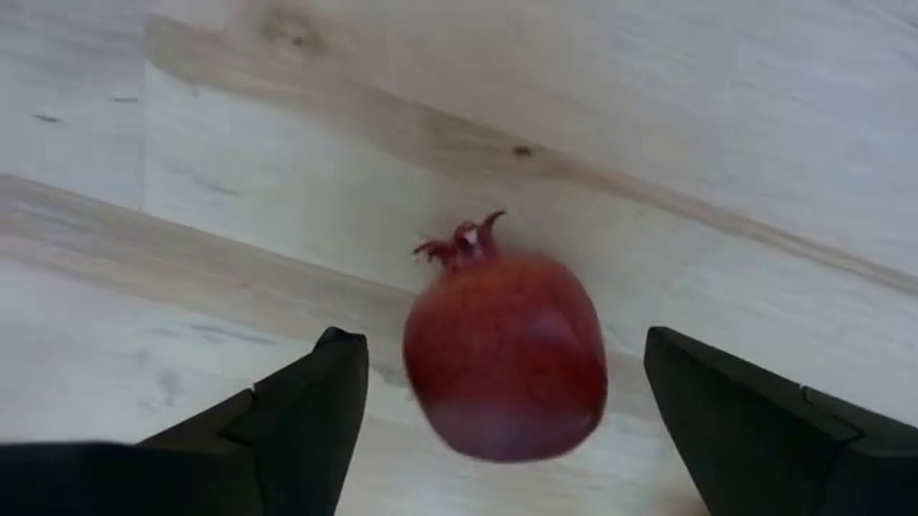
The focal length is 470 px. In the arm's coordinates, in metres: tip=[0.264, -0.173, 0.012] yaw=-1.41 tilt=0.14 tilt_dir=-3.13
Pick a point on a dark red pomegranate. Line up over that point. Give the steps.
Dark red pomegranate: pixel (505, 356)
Going straight down, the gripper lands at: (505, 343)
Gap right in the picture ≈ -0.001 m
Gap up in the picture ≈ 0.007 m, after correcting for the viewing angle (in raw pixels, the point is below the landing spot)
Picture right, in the arm's axes = (cos(yaw), sin(yaw)) = (cos(-1.41), sin(-1.41)) = (0.160, -0.987)
Picture up, in the arm's axes = (-sin(yaw), cos(yaw)) = (0.987, 0.160)
Move = gap right * picture right + gap up * picture up = -0.001 * (0.160, -0.987) + 0.007 * (0.987, 0.160) = (0.007, 0.002) m
New position = tip + move = (0.264, -0.173) + (0.007, 0.002) = (0.271, -0.171) m
Length of the move = sqrt(0.007^2 + 0.002^2) = 0.007 m
Lined up before the move (within 0.02 m)? 0.007 < 0.02, so yes
